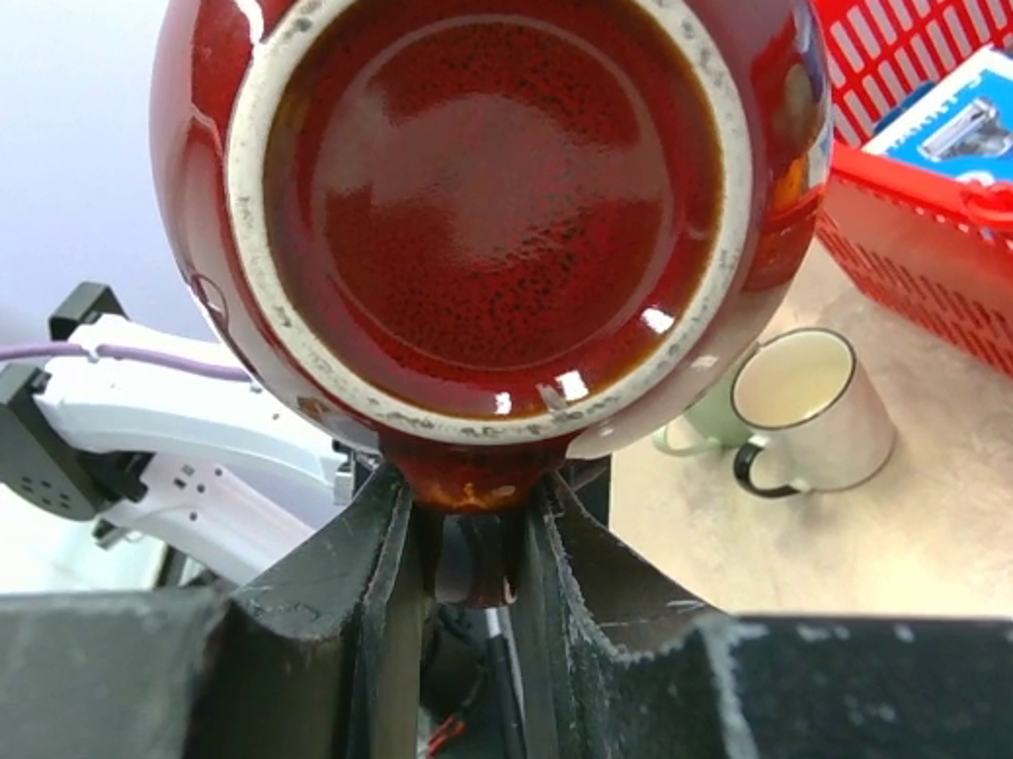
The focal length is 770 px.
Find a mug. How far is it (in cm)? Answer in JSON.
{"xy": [805, 395], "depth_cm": 51.6}
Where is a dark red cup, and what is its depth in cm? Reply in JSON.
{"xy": [492, 141], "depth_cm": 8.4}
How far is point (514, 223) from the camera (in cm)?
8.7
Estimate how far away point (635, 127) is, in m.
0.084
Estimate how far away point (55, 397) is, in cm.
38.8
